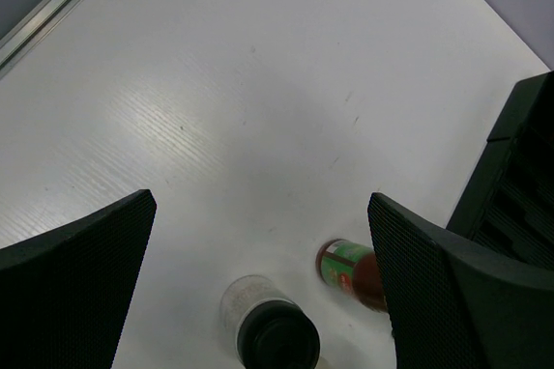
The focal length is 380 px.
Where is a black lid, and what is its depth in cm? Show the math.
Pixel: (278, 344)
Opposite edges: (237, 341), (319, 341)
Size in pixels = 319 - 237 = 82 px
Physical size ≈ 6.3 cm
Depth = focal length × physical size / size in pixels = 380 × 6.3 / 82 = 29.2 cm
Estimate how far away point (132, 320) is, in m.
0.355
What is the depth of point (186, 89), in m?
0.385
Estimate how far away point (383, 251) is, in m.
0.129
